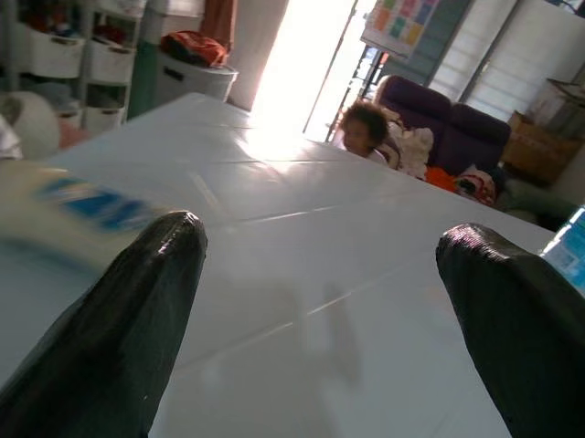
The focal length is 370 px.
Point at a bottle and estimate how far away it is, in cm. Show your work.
Pixel: (51, 209)
Edge pixels: (61, 252), (84, 181)
Span in pixels = √((84 - 61)² + (252 - 181)²) = 75 px
Real span ≈ 4.3 cm
Distance from the camera = focal length × real span / span in pixels = 370 × 4.3 / 75 = 21.2 cm
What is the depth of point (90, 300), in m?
0.062
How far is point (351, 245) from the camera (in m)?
0.363
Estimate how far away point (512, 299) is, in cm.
7.1
